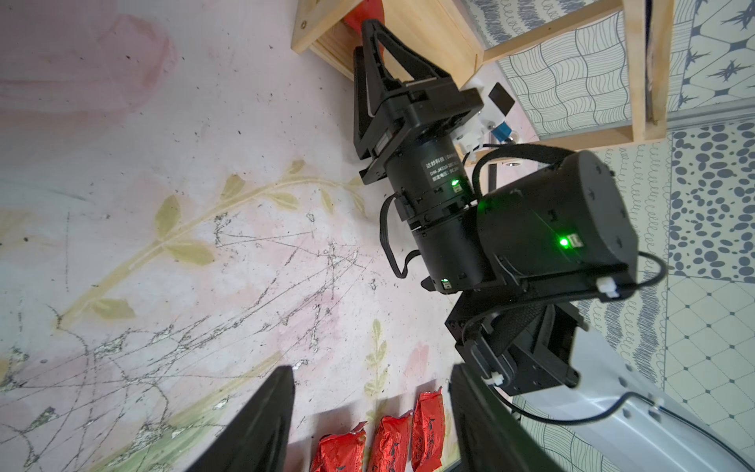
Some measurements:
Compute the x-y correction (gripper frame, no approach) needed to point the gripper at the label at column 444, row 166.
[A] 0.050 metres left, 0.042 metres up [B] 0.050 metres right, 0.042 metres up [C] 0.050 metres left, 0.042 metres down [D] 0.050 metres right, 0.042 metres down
B
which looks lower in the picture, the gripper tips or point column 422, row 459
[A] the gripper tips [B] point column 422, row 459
B
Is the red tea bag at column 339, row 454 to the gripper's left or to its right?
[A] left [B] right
A
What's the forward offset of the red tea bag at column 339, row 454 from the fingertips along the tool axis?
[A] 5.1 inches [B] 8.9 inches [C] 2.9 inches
C
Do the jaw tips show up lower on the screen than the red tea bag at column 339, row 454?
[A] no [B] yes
A
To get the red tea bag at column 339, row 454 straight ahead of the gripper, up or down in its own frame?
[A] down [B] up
A
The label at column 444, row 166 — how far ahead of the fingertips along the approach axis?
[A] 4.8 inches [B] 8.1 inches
A
